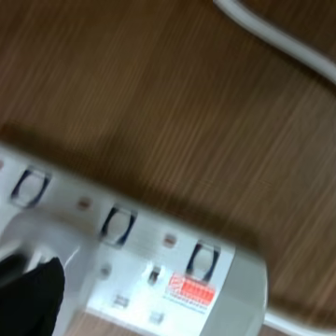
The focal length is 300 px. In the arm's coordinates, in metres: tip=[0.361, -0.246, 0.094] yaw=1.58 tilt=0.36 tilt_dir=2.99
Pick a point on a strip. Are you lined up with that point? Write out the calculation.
Strip: at (102, 252)
Going straight down, the gripper lands at: (201, 209)
Gap right in the picture ≈ -0.057 m
Gap up in the picture ≈ -0.019 m
Picture right, in the arm's axes = (cos(yaw), sin(yaw)) = (cos(1.58), sin(1.58)) = (-0.009, 1.000)
Picture up, in the arm's axes = (-sin(yaw), cos(yaw)) = (-1.000, -0.009)
Move = gap right · picture right + gap up · picture up = -0.057 · (-0.009, 1.000) + (-0.019) · (-1.000, -0.009) = (0.020, -0.057) m
Target = tip + move = (0.361, -0.246) + (0.020, -0.057) = (0.381, -0.303) m
Distance to move = √(0.020² + (-0.057)²) = 0.060 m
Lined up (within 0.02 m)? 0.060 ≥ 0.02, so no
